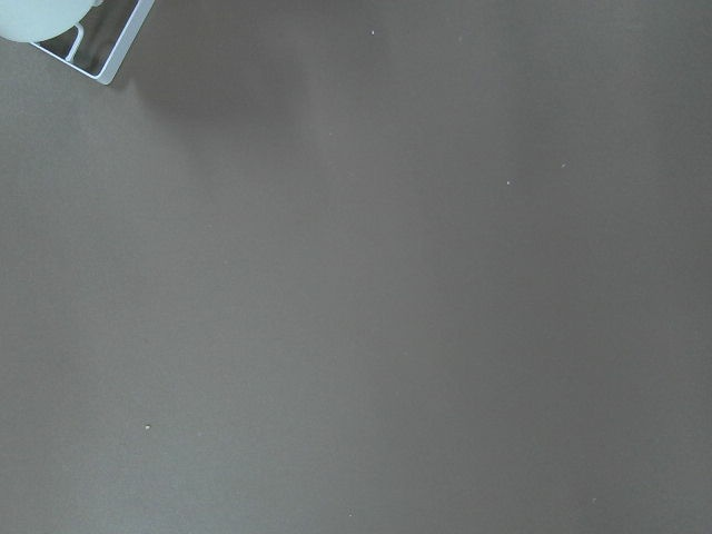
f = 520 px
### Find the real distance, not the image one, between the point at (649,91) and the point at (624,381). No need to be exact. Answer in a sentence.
Between the point at (649,91) and the point at (624,381), the distance is 199 mm.

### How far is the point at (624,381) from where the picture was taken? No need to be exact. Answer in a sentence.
Judging by eye, the point at (624,381) is 362 mm from the camera.

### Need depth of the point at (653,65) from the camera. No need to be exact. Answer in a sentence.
The distance from the camera to the point at (653,65) is 349 mm.

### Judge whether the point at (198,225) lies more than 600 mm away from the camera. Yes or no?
no

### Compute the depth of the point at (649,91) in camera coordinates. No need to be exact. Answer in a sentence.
The distance from the camera to the point at (649,91) is 350 mm.

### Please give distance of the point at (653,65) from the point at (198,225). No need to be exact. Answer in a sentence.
The point at (653,65) and the point at (198,225) sit about 329 mm from each other.

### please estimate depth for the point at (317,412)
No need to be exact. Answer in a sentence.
In camera coordinates, the point at (317,412) has a depth of 367 mm.

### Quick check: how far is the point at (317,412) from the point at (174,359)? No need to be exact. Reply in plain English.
Straight-line distance, the point at (317,412) to the point at (174,359): 108 mm.

